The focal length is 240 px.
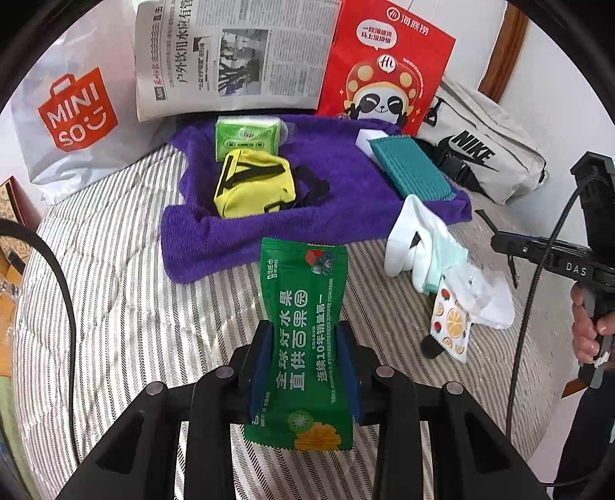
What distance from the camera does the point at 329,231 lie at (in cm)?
19.5

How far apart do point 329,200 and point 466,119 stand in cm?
38.1

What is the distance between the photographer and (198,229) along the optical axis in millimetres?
146

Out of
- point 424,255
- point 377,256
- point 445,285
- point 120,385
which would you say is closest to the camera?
point 120,385

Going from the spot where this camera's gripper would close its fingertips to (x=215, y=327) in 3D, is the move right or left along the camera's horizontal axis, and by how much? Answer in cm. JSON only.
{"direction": "left", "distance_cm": 6.2}

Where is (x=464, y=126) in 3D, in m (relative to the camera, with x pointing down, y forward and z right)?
(-0.277, 0.324, 0.317)

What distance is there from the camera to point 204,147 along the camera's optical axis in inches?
8.96

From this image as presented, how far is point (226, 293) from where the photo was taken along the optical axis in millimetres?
171

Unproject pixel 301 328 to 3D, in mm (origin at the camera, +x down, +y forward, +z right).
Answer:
(32, 119, -1)

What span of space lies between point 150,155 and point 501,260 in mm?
536

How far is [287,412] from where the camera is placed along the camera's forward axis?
9.6 centimetres

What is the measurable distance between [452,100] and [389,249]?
1.296ft

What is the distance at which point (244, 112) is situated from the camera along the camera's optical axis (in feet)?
0.89

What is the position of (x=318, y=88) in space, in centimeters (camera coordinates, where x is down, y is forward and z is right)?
(-26.8, 28.2, 2.2)

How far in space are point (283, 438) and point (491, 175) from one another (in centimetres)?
54.4

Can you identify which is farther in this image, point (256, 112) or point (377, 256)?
point (256, 112)

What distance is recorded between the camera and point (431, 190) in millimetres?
259

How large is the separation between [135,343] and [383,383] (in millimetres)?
163

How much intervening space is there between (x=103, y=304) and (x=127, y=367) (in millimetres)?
61

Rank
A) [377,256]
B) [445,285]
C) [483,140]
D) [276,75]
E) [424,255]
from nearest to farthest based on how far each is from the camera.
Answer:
[445,285]
[424,255]
[377,256]
[276,75]
[483,140]

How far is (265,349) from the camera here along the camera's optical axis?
0.304 feet

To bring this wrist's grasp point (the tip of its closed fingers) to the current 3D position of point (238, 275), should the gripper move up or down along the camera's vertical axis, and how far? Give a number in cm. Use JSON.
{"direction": "up", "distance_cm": 2.8}

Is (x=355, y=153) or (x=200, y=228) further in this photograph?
(x=355, y=153)

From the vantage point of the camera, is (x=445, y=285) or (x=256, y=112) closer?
(x=445, y=285)

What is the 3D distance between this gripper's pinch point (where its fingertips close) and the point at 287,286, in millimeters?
25

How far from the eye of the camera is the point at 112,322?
0.14 metres

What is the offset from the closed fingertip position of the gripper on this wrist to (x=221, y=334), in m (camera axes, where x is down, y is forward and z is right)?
(0.013, 0.022, -0.056)
